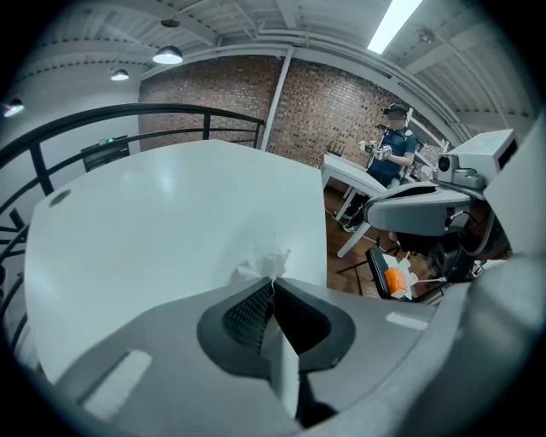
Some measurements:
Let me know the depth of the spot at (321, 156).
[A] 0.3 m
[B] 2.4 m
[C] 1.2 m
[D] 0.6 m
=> B
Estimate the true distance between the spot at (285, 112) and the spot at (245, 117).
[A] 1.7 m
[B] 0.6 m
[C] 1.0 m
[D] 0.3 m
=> C
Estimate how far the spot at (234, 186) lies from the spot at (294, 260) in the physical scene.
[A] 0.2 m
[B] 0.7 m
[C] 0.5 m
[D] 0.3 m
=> A
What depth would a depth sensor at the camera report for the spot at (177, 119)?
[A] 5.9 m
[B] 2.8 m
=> B
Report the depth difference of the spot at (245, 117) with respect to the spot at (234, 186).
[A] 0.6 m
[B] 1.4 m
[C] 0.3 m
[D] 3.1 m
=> B
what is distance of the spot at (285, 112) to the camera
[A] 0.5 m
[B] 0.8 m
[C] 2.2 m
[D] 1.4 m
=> C
